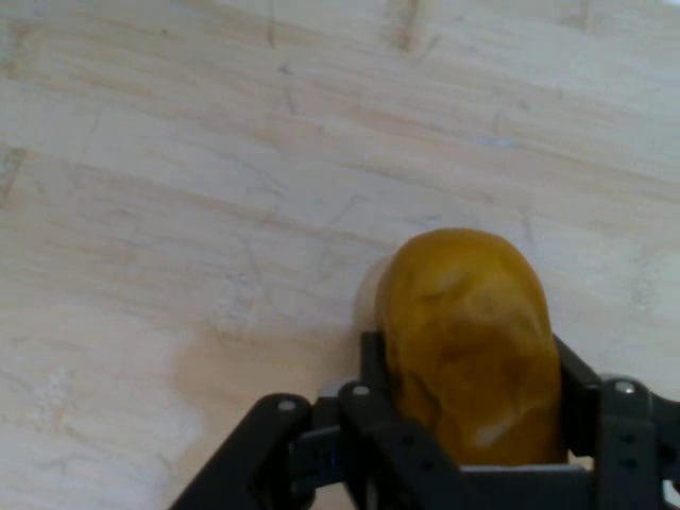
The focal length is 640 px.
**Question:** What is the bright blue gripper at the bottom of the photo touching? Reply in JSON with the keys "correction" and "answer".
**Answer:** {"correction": "The gripper is black, not bright blue.", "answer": "a rounded, lumpy object"}

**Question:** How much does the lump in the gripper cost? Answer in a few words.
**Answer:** Can't tell from the photo.

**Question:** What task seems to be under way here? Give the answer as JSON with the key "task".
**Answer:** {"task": "gripping an object to pick it up or put it down"}

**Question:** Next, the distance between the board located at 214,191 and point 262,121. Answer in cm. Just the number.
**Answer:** 3.1

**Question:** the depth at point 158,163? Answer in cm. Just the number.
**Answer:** 23.4

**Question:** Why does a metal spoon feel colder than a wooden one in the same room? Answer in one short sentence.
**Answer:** Metal conducts heat away from your hand faster than wood does.

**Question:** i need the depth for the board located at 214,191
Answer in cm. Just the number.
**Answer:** 23.2

